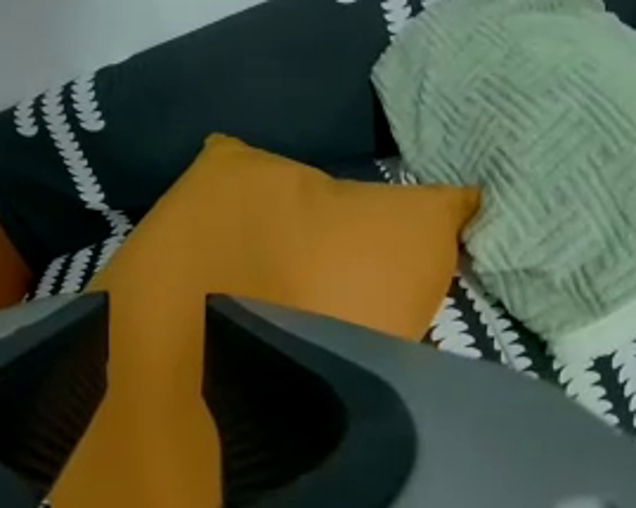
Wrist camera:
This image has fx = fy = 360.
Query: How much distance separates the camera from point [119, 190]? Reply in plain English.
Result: Somewhere near 56.2 centimeters.
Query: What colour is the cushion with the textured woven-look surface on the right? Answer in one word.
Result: Green
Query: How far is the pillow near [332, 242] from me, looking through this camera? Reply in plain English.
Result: 37.5 centimeters from the camera.
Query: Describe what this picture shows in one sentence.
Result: A gripper is in front of an orange pillow and a textured green pillow resting on a dark surface with a white leaf-like pattern.
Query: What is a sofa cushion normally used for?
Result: It is used to support or cushion a person who is sitting or lying down.
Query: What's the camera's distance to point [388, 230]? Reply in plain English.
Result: I'd say 38.3 centimeters.
